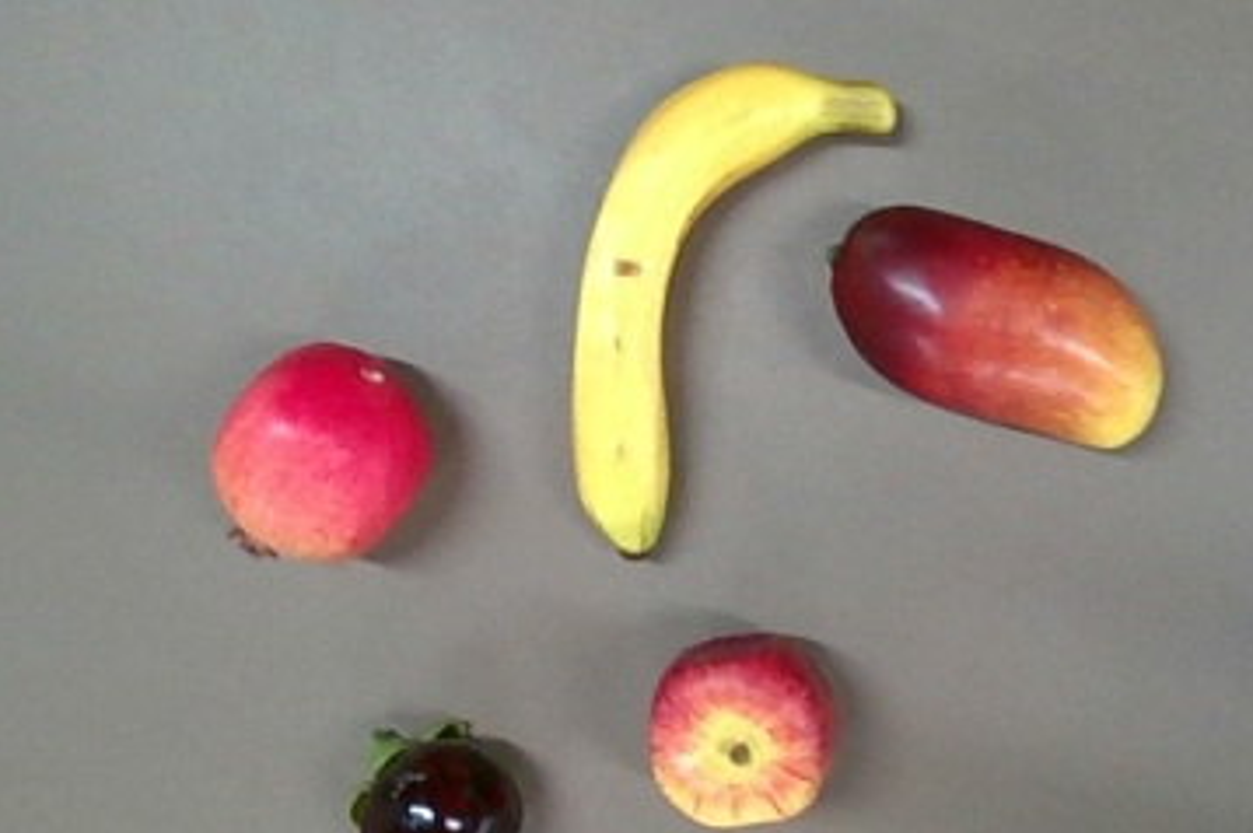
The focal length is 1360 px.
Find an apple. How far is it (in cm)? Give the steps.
Location: (743, 726)
Edges: (649, 731), (838, 731)
Span in pixels = 838 − 649 = 189 px
True span ≈ 6.6 cm
Depth = focal length × true span ÷ span in pixels = 1360 × 6.6 ÷ 189 = 47.5 cm
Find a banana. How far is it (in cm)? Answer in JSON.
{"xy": [649, 285], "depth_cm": 48.1}
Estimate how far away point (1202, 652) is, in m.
0.51
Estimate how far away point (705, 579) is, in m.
0.53
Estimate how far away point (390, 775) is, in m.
0.51
